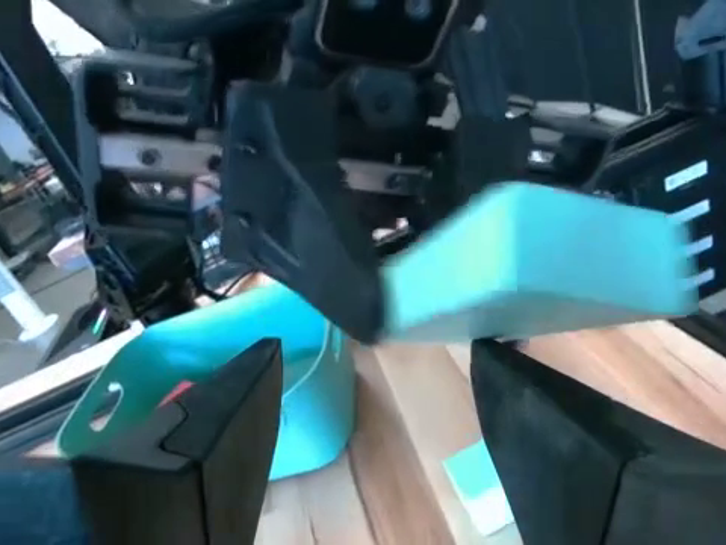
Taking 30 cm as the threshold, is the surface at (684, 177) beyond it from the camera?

Yes.

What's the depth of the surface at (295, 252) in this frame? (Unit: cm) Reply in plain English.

From the viewpoint of this photo, the surface at (295, 252) is 13.3 cm away.

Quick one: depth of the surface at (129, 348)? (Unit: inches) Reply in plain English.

The camera sees the surface at (129, 348) at a depth of 16.5 in.

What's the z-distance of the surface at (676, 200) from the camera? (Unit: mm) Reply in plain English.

The range from the camera to the surface at (676, 200) is 514 mm.

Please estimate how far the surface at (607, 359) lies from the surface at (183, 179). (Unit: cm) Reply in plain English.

In the real scene, the surface at (607, 359) and the surface at (183, 179) are separated by 28.1 cm, point to point.

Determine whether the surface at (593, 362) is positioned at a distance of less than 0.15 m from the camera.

No.

